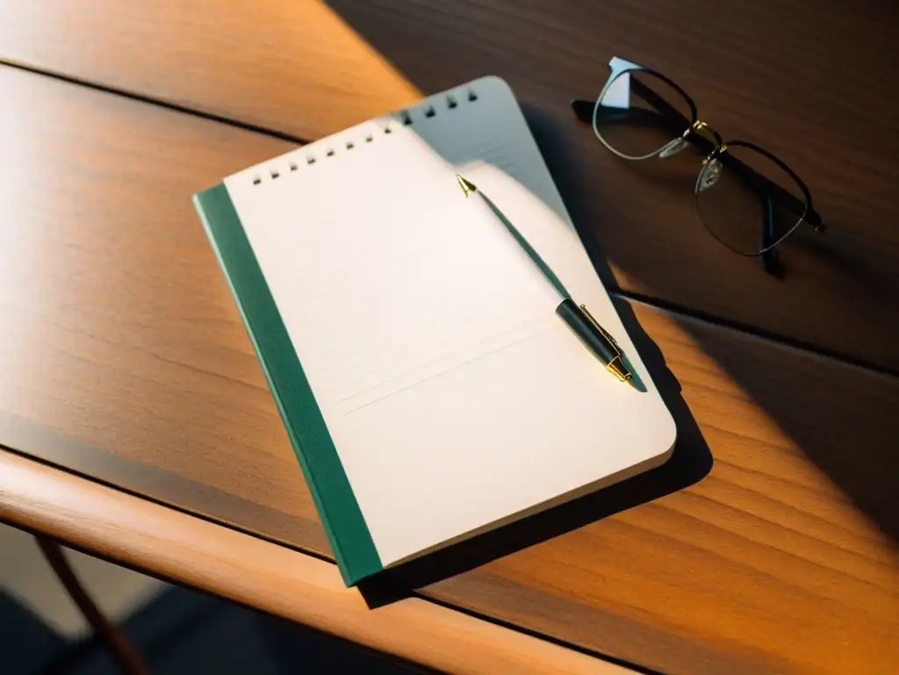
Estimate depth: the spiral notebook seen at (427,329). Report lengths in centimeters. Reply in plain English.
The camera is 65.3 centimetres from the spiral notebook seen at (427,329).
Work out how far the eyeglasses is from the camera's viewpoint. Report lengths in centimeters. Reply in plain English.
The eyeglasses sits about 70.2 centimetres away.
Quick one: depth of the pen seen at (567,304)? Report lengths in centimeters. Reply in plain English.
The camera is 64.8 centimetres from the pen seen at (567,304).
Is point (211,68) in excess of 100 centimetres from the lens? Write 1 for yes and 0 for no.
0
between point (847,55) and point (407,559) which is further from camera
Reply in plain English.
Point (847,55), I'd say.
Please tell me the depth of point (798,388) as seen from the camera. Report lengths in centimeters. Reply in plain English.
Somewhere near 65.5 centimetres.
